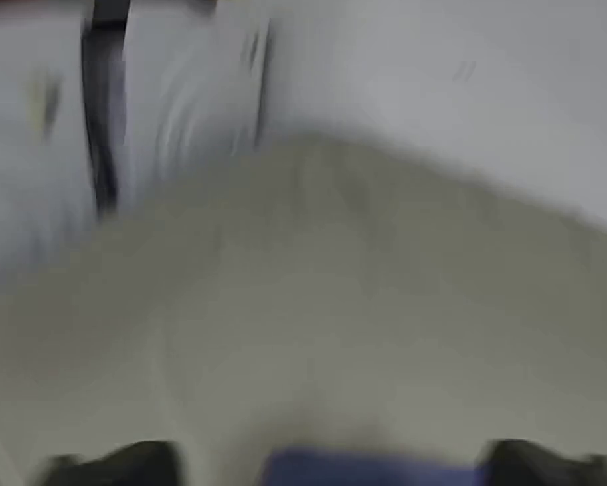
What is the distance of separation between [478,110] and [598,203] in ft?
1.616

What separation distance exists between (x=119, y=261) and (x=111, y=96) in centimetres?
35.5

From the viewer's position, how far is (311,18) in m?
1.087

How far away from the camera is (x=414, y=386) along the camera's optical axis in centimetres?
40.3

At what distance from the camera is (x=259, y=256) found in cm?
59.8

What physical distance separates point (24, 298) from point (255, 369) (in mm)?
351

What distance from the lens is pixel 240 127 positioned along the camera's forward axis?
44.39 inches

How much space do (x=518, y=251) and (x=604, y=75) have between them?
2.159 feet

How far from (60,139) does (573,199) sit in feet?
4.413

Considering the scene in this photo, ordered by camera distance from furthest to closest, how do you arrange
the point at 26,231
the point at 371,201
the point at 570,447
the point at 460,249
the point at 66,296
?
the point at 371,201
the point at 460,249
the point at 26,231
the point at 66,296
the point at 570,447

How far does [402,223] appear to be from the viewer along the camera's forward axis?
0.764 metres

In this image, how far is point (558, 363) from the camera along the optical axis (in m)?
0.445

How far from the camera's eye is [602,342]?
0.489 m

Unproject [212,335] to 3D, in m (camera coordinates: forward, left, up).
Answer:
(0.440, 0.111, -0.110)

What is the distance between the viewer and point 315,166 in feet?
3.319

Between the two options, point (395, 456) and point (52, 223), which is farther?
point (52, 223)

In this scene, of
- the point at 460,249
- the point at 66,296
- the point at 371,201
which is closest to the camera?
the point at 66,296

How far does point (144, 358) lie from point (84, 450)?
129mm

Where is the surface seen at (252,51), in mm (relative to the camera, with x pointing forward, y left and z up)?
(1047, 160, 576)

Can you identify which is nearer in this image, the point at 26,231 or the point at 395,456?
the point at 395,456

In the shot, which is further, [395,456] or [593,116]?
[593,116]

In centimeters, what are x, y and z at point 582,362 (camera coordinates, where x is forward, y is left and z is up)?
(44.9, -42.3, -17.5)

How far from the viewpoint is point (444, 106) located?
105.3cm
